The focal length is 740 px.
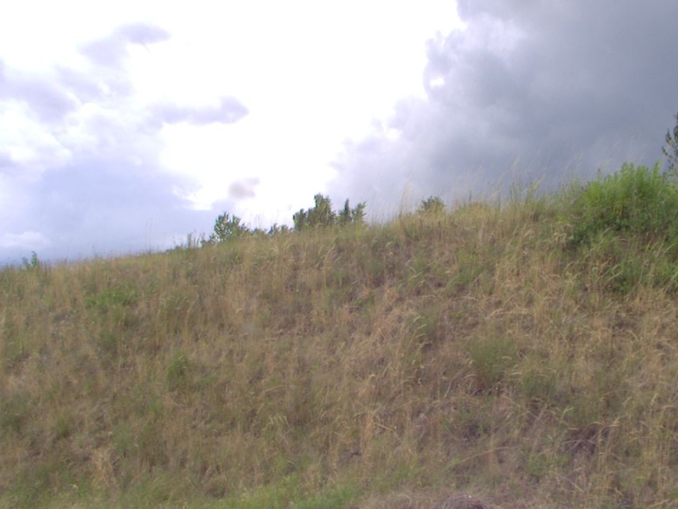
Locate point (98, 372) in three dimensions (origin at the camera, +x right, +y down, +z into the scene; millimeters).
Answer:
(-3512, 1684, 11188)

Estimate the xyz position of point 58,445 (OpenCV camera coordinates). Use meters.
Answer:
(-3.61, 2.39, 9.79)

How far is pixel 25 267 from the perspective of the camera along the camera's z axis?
19.5 metres

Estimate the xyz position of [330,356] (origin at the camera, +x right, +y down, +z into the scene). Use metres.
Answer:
(-0.09, 1.22, 9.13)

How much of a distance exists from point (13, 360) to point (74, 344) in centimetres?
138

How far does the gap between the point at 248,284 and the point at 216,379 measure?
2.57m

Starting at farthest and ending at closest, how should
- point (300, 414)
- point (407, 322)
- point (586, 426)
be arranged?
1. point (407, 322)
2. point (300, 414)
3. point (586, 426)

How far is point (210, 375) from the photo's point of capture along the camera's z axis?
973 cm

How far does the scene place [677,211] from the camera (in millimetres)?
8661

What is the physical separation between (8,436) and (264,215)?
18.2 feet

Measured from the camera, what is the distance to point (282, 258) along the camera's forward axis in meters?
12.2

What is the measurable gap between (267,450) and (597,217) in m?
4.84

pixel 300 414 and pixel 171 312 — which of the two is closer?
pixel 300 414

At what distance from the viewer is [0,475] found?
9619 mm

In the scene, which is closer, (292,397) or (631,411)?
(631,411)

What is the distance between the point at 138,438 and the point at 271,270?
3929 millimetres

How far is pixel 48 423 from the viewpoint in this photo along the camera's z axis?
10430mm

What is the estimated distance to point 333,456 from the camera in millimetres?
7173

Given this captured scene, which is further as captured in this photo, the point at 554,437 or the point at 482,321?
the point at 482,321

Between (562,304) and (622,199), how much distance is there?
1943 mm

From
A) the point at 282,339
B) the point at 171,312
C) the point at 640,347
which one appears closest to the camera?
the point at 640,347

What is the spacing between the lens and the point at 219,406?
8.96 meters

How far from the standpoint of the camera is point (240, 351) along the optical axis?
10.1 m
